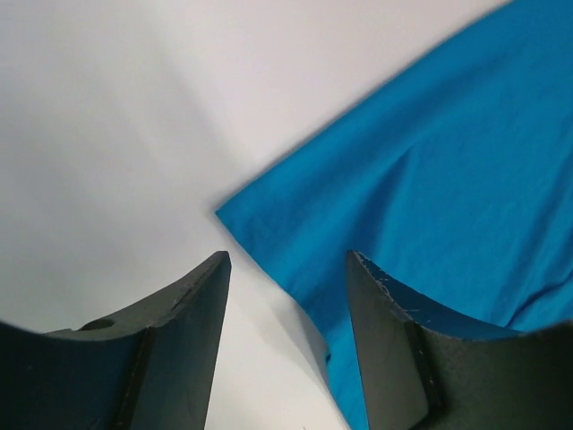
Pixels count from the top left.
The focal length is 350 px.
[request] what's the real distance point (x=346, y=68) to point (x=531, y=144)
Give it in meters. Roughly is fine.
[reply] ~0.16 m
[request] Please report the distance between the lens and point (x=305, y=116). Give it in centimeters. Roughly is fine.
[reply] That's 19 cm.
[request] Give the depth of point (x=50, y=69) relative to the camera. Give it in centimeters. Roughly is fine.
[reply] It's 15 cm away.
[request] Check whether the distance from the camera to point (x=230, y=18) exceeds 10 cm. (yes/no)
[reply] yes
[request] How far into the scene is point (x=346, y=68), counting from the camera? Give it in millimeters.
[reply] Point (x=346, y=68) sits about 196 mm away.
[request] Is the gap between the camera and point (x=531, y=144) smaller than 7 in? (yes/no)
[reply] no
